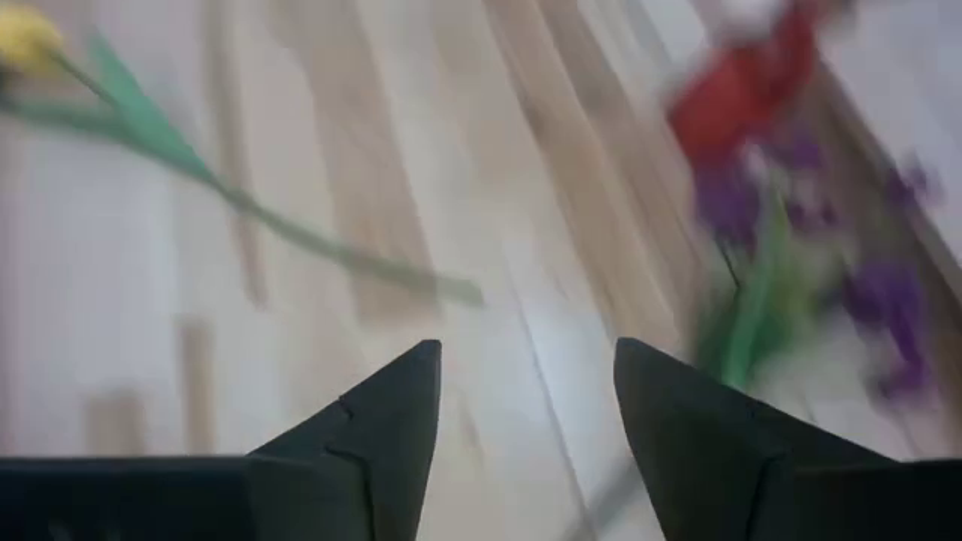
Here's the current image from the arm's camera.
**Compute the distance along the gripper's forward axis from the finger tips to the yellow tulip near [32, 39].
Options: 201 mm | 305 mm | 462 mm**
201 mm

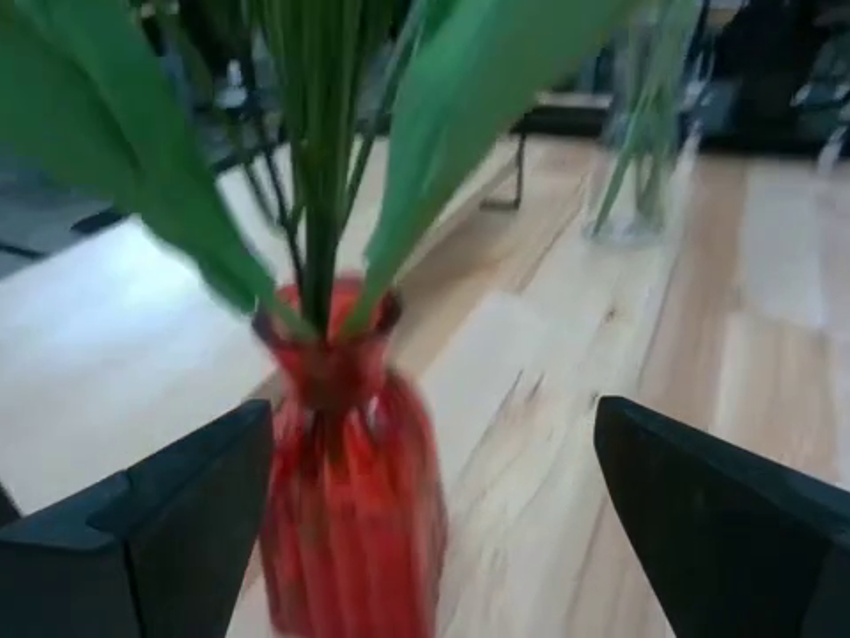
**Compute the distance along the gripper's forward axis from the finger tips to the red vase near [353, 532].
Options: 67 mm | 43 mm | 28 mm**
28 mm

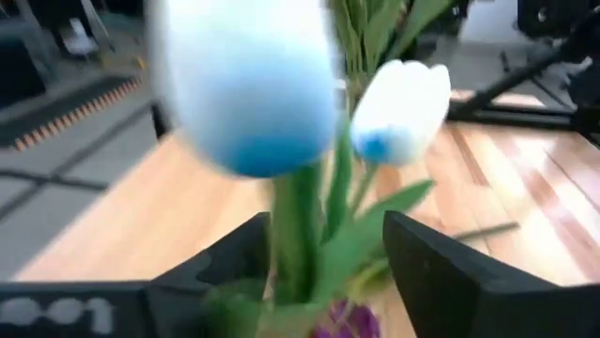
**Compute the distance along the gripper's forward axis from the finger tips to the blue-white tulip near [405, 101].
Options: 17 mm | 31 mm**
31 mm

